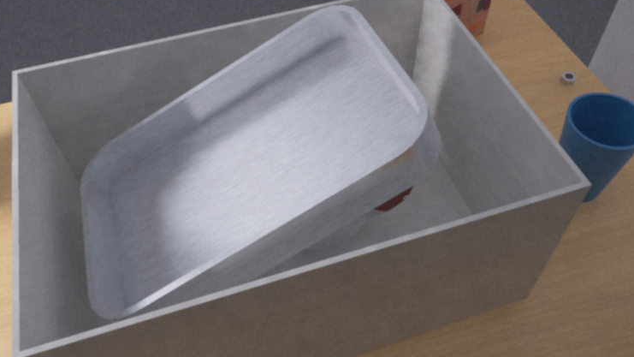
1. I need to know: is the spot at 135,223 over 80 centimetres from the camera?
Nope
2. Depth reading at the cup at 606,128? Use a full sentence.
From where the picture was taken, the cup at 606,128 is about 57.8 centimetres away.
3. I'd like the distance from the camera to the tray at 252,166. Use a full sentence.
Looking through the camera, the tray at 252,166 is about 45.8 centimetres away.
